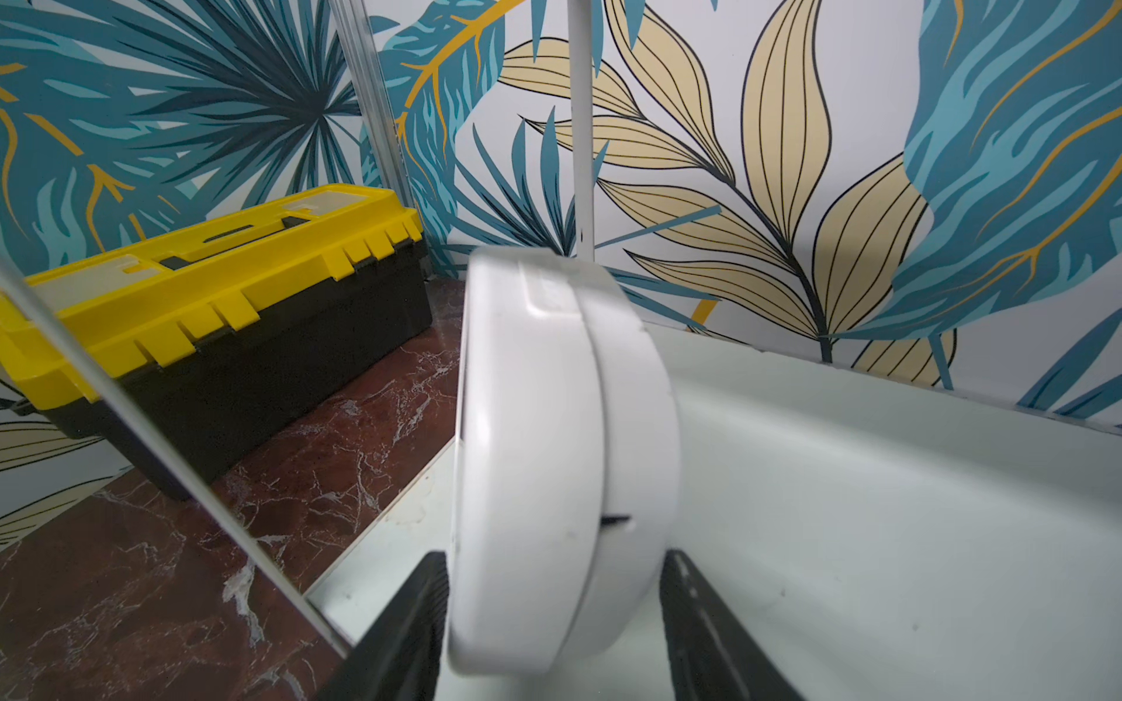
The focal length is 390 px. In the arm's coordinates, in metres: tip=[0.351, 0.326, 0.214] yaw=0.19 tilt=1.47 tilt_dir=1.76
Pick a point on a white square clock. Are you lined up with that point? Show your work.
White square clock: pixel (564, 437)
Going straight down, the gripper lands at: (553, 570)
Gap right in the image ≈ 0.005 m
Gap up in the image ≈ -0.002 m
Image right, in the arm's axes = (cos(yaw), sin(yaw)) = (cos(0.19), sin(0.19)) = (0.982, 0.189)
Image up, in the arm's axes = (-sin(yaw), cos(yaw)) = (-0.189, 0.982)
Move = gap right × image right + gap up × image up = 0.005 × (0.982, 0.189) + (-0.002) × (-0.189, 0.982) = (0.005, -0.001) m
Target = tip + move = (0.351, 0.326) + (0.005, -0.001) = (0.356, 0.325) m
Length of the move = √(0.005² + (-0.001)²) = 0.005 m
Lined up (within 0.02 m)? 0.005 < 0.02, so yes
